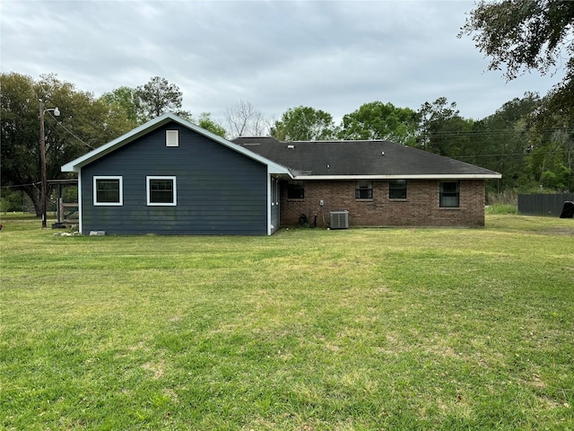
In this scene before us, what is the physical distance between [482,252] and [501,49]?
433cm

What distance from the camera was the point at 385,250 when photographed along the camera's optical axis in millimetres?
9211

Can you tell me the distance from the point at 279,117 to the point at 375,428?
42940mm

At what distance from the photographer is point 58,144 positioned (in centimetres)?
2941

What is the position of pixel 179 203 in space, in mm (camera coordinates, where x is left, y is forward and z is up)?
(3827, 13672, 432)

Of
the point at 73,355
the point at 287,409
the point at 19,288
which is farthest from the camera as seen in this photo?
the point at 19,288

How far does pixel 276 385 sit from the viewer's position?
9.21 ft

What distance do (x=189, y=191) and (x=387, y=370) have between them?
456 inches

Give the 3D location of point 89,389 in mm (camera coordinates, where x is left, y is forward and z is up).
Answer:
(1419, 2748, -1246)

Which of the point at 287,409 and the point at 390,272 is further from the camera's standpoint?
the point at 390,272

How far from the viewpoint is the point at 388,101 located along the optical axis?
141 feet

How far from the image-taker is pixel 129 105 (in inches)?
1740

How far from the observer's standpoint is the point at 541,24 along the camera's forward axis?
6824mm

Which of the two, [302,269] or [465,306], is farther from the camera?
[302,269]

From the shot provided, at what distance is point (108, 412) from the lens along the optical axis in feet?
8.13

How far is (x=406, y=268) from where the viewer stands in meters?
7.11

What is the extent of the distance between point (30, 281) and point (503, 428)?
6738 millimetres

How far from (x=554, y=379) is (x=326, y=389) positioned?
174 cm

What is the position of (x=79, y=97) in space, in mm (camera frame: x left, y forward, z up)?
(16243, 29953, 9227)

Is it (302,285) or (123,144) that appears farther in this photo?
(123,144)

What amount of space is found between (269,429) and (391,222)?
15747 mm

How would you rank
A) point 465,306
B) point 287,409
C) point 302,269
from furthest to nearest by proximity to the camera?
point 302,269
point 465,306
point 287,409

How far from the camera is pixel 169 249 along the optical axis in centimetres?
992
